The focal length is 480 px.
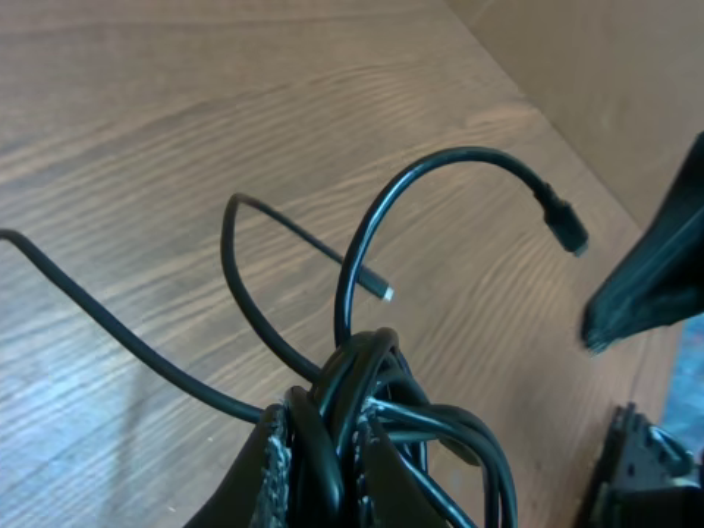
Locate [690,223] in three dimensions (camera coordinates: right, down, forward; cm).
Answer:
(9.8, -1.2, 14.2)

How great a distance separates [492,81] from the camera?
2.625ft

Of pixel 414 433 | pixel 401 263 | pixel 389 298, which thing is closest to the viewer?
pixel 414 433

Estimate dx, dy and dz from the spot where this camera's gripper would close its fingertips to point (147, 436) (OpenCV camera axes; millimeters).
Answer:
(-114, 66, 174)

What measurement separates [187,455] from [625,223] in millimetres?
781

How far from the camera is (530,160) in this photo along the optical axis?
724 mm

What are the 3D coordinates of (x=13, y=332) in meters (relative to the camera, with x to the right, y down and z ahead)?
(-0.190, 0.038, 0.257)

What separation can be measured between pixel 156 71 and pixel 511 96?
0.608 metres

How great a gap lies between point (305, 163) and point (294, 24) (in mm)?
220

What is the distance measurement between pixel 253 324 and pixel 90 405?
0.111 meters

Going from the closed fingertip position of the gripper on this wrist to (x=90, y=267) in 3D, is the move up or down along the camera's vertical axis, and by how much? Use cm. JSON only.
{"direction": "up", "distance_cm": 3.2}

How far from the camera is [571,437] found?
1.545ft

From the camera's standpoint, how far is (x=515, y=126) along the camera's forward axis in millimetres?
756

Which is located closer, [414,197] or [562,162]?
[414,197]

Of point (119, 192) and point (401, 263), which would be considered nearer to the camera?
point (119, 192)

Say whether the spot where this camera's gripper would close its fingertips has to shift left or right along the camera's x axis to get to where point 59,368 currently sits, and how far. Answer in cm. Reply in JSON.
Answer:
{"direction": "left", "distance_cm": 16.1}

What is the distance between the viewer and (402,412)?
0.404ft

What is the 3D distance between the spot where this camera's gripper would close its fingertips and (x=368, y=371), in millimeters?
18

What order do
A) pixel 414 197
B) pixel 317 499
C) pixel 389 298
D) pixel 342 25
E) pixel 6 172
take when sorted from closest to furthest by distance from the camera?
pixel 317 499 → pixel 6 172 → pixel 389 298 → pixel 414 197 → pixel 342 25

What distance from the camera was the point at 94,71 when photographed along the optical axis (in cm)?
37.4

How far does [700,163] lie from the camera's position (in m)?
0.151

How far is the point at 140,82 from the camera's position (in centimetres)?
39.3

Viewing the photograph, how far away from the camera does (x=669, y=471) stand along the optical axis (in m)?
0.495

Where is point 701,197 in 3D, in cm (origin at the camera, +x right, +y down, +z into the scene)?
(10.3, -2.0, 14.4)

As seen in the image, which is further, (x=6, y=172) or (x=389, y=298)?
(x=389, y=298)

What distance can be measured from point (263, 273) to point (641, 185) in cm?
70.9

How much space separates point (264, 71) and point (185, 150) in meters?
0.157
